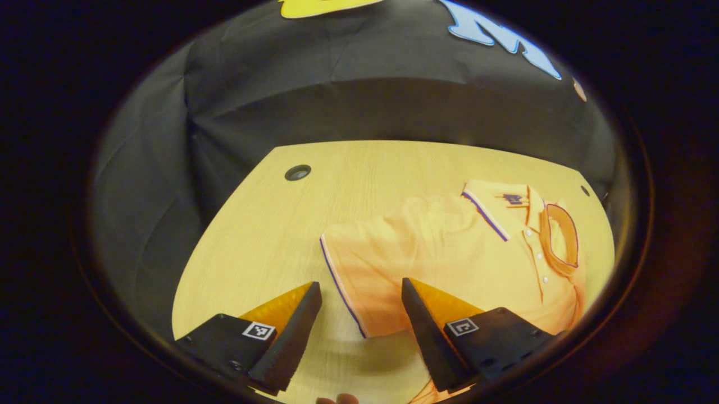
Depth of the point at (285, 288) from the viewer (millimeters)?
The point at (285, 288) is at a depth of 180 millimeters.
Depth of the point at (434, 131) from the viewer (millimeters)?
The point at (434, 131) is at a depth of 388 millimeters.
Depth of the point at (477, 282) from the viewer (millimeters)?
The point at (477, 282) is at a depth of 164 millimeters.
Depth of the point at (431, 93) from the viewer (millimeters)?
The point at (431, 93) is at a depth of 313 millimeters.
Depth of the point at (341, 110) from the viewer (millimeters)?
The point at (341, 110) is at a depth of 372 millimeters.
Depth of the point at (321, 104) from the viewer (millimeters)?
The point at (321, 104) is at a depth of 362 millimeters.
